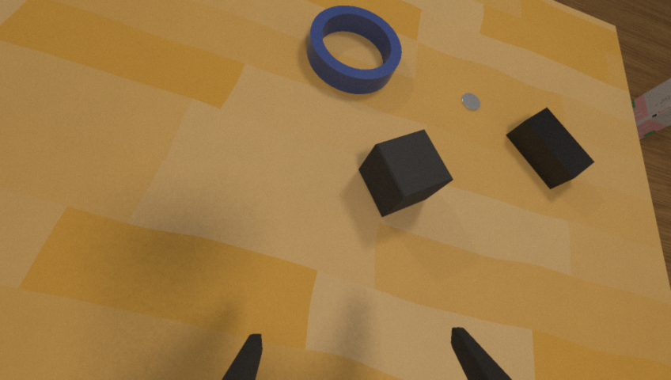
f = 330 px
In this photo, of the block at 403,172 and the coin at 471,101, the one closer to the camera is the block.
From where the picture was taken, the point at 193,253 is about 25 cm away.
Of the pair the point at 526,184 and the point at 411,142, the one farther out is the point at 526,184.
Of the point at 136,283 and the point at 388,287, the lower depth value goes to the point at 136,283.
The direct distance between the point at 526,184 and the block at 403,172 works out to 18 cm.
The distance between the lens and the point at 291,204 is 29 cm.
